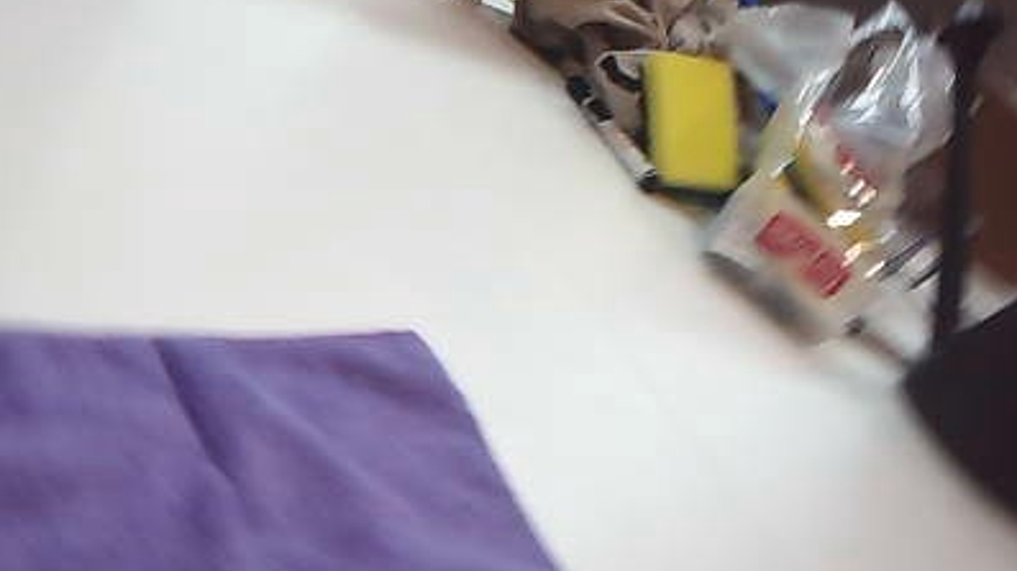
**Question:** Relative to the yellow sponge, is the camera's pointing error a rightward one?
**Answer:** no

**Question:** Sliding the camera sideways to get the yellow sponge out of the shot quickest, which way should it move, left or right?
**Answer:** left

